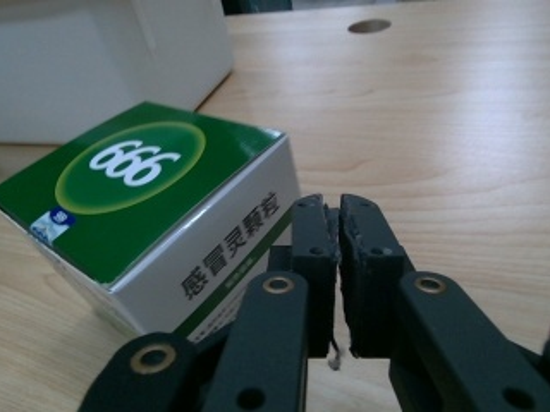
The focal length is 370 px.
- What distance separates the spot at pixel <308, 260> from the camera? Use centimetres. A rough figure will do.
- 8 cm
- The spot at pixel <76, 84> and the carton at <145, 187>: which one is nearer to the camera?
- the carton at <145, 187>
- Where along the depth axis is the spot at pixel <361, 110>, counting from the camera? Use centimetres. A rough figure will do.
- 28 cm
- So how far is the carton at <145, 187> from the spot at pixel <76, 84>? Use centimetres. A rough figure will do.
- 19 cm
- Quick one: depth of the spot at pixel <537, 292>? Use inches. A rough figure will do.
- 6 in
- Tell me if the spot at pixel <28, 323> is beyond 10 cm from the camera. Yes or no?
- yes
